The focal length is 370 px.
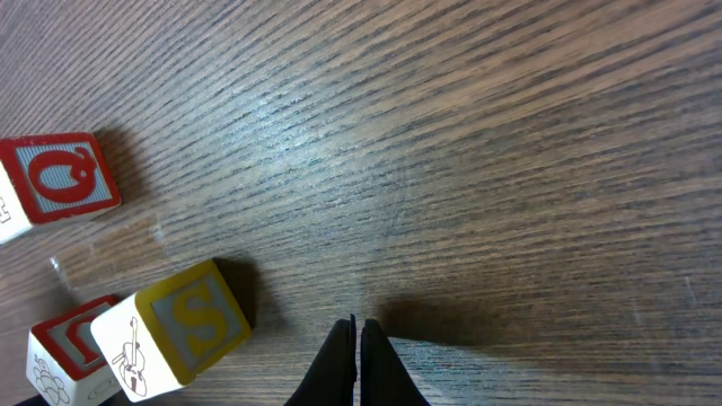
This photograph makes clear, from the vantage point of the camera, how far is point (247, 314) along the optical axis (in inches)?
4.88

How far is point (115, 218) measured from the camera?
0.473ft

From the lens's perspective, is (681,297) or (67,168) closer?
(681,297)

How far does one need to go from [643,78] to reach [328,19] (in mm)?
65

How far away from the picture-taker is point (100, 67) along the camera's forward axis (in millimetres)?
126

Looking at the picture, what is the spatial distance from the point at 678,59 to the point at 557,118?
0.02 m

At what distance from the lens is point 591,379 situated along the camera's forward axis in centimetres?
8.0

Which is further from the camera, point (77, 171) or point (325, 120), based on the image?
point (77, 171)

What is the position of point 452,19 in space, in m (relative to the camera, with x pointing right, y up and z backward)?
(0.019, 0.037, -0.074)

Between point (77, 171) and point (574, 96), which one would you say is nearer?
point (574, 96)

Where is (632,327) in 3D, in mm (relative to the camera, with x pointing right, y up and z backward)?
(56, -26, -74)

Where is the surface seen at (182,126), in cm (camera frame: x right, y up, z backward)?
(-5.6, 2.4, -11.5)

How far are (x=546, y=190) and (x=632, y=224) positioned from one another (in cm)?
1.6

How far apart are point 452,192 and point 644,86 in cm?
3.9

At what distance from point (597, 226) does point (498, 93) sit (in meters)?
0.03

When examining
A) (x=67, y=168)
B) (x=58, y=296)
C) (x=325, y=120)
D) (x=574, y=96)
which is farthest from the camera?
(x=58, y=296)

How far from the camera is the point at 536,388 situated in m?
0.09

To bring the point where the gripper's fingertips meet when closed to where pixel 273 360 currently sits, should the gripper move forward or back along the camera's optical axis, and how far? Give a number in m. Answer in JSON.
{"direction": "forward", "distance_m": 0.029}

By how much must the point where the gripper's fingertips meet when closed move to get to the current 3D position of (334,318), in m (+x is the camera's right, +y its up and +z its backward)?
(-0.007, 0.000, -0.013)

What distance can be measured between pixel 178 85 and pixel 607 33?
0.11 metres

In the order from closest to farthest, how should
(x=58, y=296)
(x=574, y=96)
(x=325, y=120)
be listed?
(x=574, y=96) < (x=325, y=120) < (x=58, y=296)

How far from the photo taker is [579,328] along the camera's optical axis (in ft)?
0.26

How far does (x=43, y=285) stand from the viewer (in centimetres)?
18.9

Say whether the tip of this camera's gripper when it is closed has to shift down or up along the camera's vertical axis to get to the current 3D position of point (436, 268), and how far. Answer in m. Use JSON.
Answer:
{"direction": "up", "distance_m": 0.018}

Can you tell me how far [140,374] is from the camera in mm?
106

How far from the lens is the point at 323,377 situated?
6.4cm

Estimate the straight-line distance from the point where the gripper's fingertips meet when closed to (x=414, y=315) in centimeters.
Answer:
1.6
